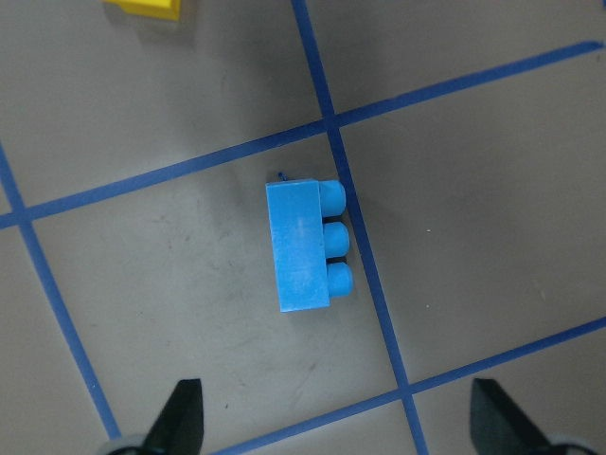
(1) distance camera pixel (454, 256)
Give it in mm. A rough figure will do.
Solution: 366
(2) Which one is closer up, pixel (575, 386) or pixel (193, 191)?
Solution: pixel (193, 191)
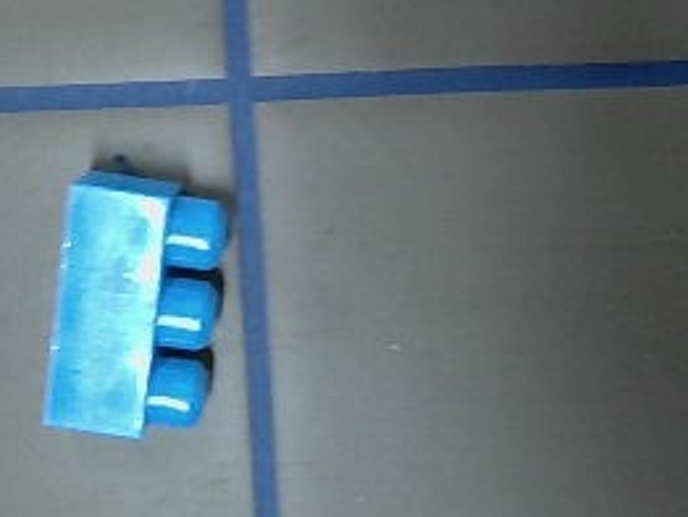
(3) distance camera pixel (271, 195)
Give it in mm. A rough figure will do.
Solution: 478
